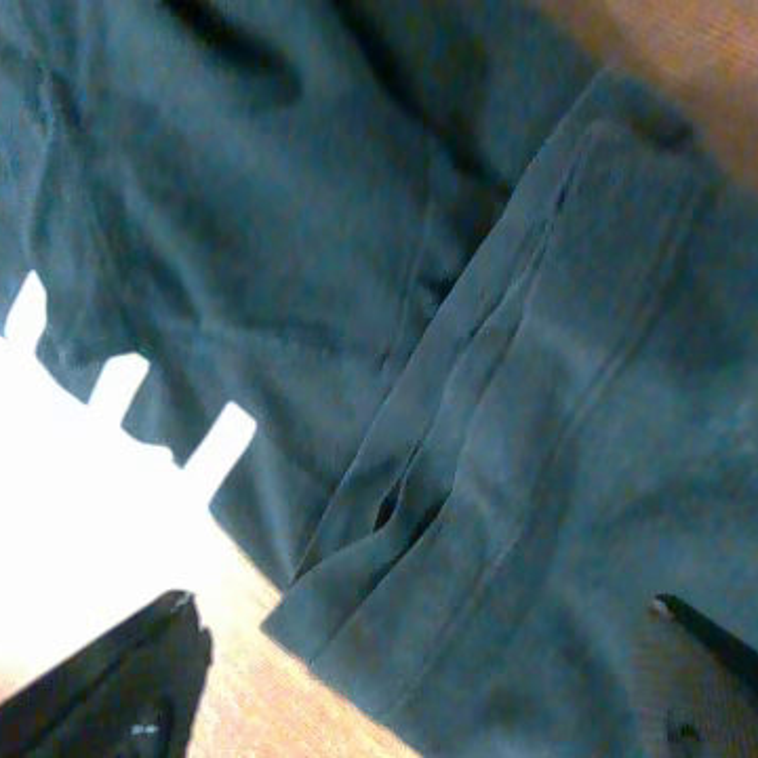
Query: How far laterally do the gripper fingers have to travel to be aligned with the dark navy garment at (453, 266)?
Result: right by 0.009 m
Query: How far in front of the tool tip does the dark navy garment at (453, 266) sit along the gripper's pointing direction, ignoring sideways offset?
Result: ~0.103 m
